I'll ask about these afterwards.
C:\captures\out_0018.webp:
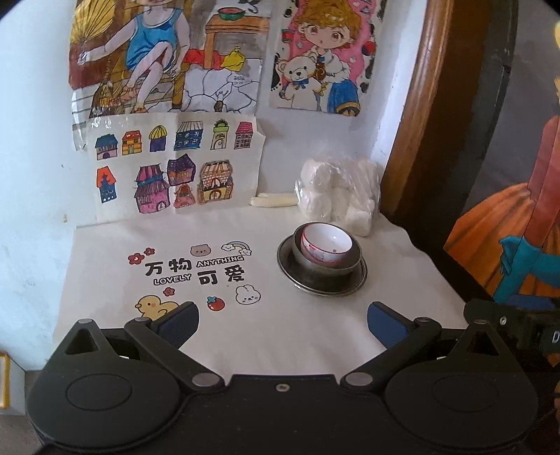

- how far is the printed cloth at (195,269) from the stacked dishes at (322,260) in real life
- 8.7 inches
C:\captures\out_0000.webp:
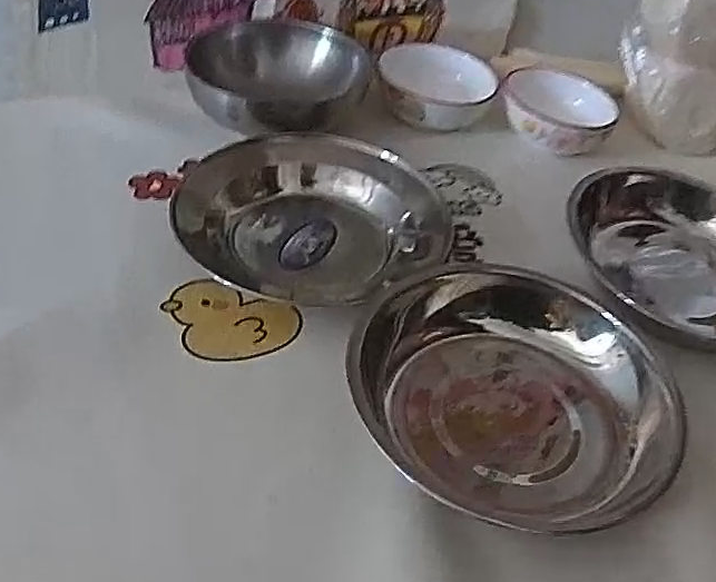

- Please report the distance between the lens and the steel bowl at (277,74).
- 23.0 inches
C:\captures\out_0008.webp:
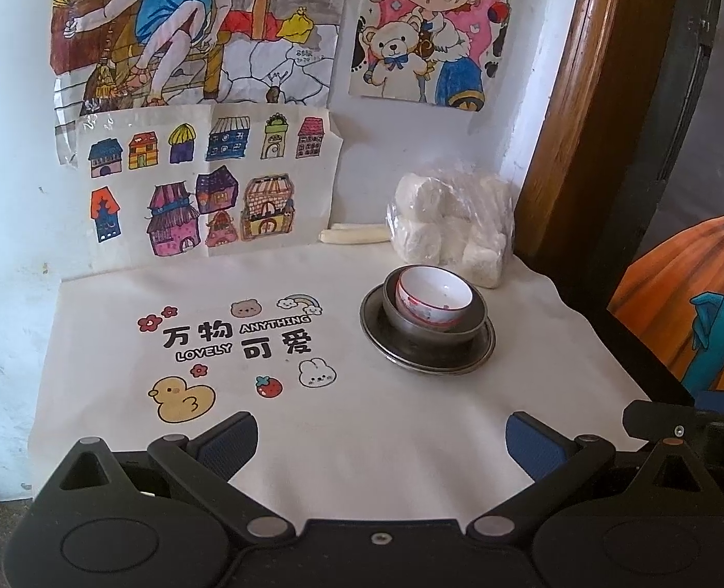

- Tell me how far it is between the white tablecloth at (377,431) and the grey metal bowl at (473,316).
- 6.8 inches
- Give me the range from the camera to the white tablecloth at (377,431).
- 14.2 inches
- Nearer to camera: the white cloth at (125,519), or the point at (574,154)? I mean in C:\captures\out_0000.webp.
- the white cloth at (125,519)
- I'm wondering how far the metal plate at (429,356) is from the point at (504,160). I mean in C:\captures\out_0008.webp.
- 18.9 inches
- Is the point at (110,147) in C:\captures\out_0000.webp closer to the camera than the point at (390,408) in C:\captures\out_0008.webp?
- no
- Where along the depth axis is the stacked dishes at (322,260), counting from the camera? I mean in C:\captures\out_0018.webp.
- 16.9 inches
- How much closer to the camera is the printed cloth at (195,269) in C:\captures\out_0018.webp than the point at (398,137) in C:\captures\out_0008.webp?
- 5.3 inches
